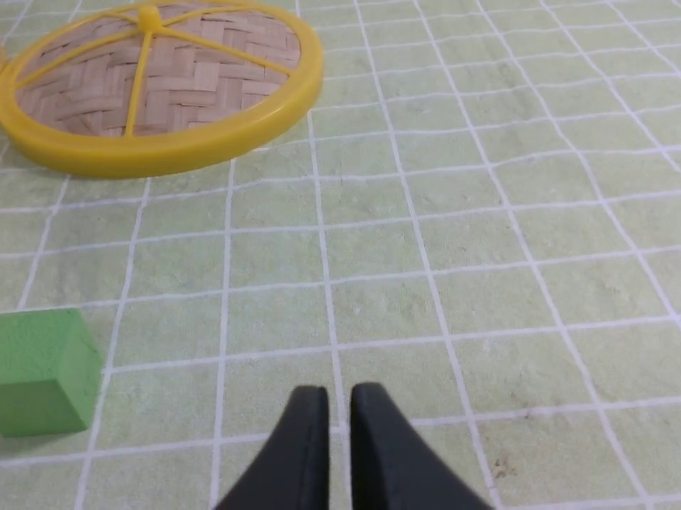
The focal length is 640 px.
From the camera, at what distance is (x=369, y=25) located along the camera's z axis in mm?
514

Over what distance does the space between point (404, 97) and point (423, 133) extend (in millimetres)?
44

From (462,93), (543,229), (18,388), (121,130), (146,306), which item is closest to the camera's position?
(18,388)

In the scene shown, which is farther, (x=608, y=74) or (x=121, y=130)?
(x=608, y=74)

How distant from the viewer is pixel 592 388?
0.26 metres

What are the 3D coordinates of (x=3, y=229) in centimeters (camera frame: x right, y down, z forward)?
(-18.3, -1.4, 34.2)

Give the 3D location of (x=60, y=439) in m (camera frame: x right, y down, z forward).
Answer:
(-0.109, 0.072, 0.247)

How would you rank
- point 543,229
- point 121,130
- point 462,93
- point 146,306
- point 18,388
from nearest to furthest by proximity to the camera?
point 18,388 < point 146,306 < point 543,229 < point 121,130 < point 462,93

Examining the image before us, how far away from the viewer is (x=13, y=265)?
32.2 centimetres

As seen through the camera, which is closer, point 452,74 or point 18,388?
point 18,388

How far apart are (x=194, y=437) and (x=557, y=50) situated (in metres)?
0.37

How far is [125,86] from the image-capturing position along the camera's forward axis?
396 mm

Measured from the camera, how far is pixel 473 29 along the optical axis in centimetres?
50.0

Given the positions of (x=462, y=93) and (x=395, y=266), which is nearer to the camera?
(x=395, y=266)

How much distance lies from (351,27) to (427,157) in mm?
186

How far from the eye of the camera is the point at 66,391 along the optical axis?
23.2 cm

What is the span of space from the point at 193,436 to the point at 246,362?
0.129 feet

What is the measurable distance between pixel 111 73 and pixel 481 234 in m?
0.25

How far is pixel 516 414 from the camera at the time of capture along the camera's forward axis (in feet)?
0.81

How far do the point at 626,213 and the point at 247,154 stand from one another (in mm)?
211

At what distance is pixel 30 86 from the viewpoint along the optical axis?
0.42 meters

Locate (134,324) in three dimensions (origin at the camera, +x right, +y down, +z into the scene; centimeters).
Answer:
(-9.4, 3.2, 28.9)

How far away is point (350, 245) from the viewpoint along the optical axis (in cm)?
32.4
